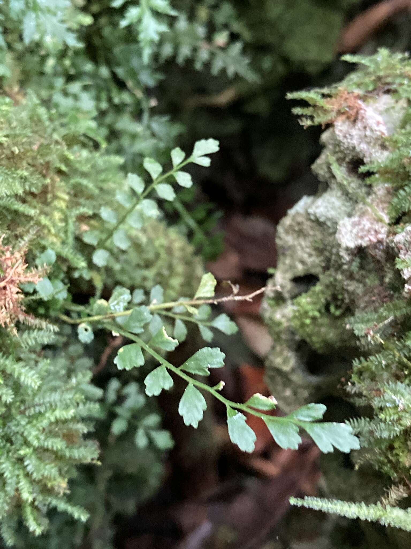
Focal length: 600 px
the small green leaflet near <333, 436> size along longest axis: 12 mm
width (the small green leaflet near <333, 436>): 7 mm
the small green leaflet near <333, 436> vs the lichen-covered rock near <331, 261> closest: the small green leaflet
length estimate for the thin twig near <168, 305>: 56 mm
